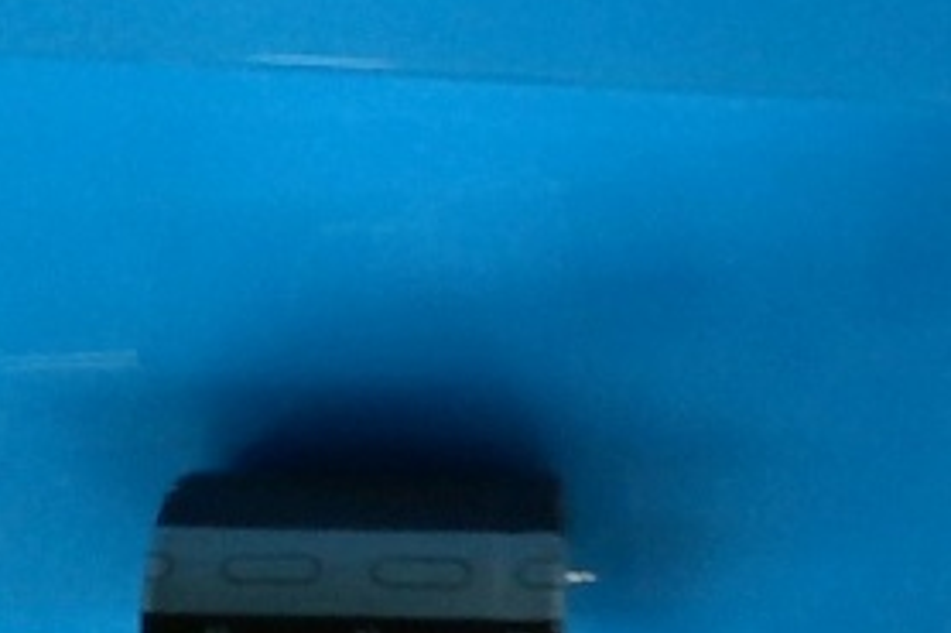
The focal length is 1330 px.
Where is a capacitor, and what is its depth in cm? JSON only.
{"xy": [360, 614], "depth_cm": 14.4}
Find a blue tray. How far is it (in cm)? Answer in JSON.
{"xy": [453, 1], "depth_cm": 10.6}
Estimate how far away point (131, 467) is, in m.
0.17
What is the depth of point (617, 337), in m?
0.16
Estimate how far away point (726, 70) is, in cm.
10.9
